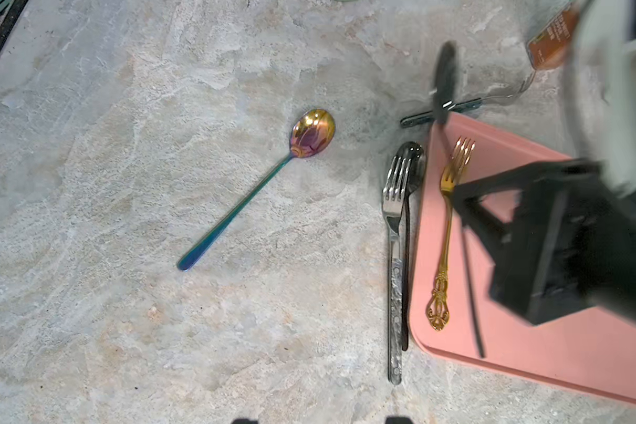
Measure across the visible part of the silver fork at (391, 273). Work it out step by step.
True size ≈ 21.9 cm
Endpoints: (387, 376), (397, 155)
Size in pixels = √((397 − 387)² + (376 − 155)²) = 221 px
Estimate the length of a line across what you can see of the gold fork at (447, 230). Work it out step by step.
True size ≈ 21.4 cm
Endpoints: (433, 327), (461, 137)
Size in pixels = √((461 − 433)² + (327 − 137)²) = 192 px
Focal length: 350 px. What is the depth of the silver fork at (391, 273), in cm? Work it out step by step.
Depth = focal length × true size ÷ size in pixels = 350 × 21.9 ÷ 221 = 34.7 cm
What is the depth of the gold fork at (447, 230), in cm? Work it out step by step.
Depth = focal length × true size ÷ size in pixels = 350 × 21.4 ÷ 192 = 39.0 cm
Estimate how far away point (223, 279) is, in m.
0.326
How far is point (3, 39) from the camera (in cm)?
33.2
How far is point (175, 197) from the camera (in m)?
0.332
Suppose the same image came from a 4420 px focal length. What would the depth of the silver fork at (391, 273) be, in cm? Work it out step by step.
Depth = focal length × true size ÷ size in pixels = 4420 × 21.9 ÷ 221 = 438.0 cm
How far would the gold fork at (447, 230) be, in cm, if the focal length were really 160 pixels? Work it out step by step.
Depth = focal length × true size ÷ size in pixels = 160 × 21.4 ÷ 192 = 17.8 cm
